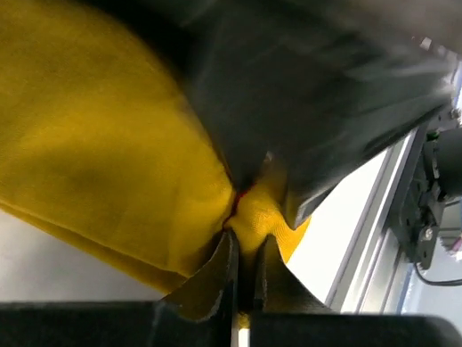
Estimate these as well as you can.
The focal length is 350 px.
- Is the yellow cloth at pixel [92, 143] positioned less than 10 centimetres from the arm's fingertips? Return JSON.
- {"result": true}
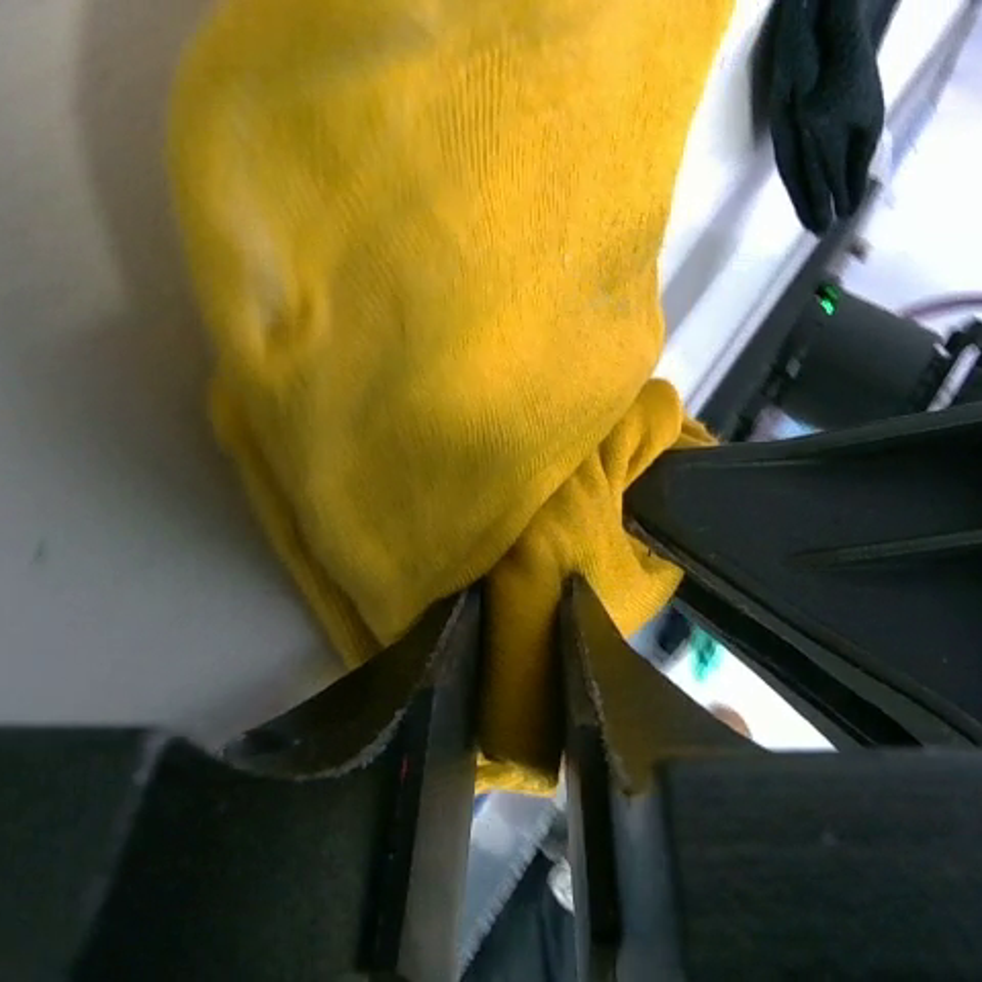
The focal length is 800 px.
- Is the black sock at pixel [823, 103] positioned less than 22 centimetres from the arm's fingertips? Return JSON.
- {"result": true}
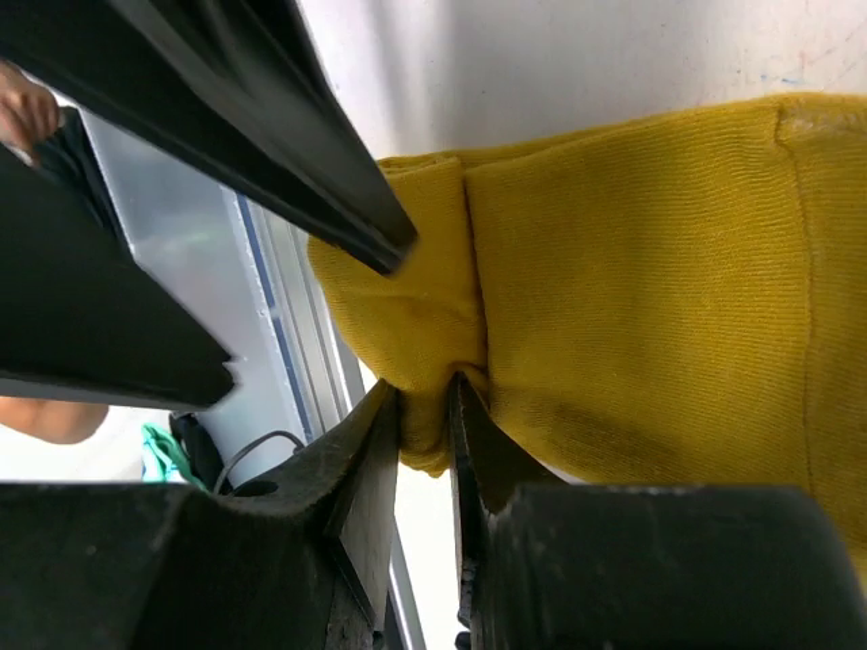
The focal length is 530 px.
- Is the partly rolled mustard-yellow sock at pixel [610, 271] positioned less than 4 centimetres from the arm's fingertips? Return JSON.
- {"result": false}
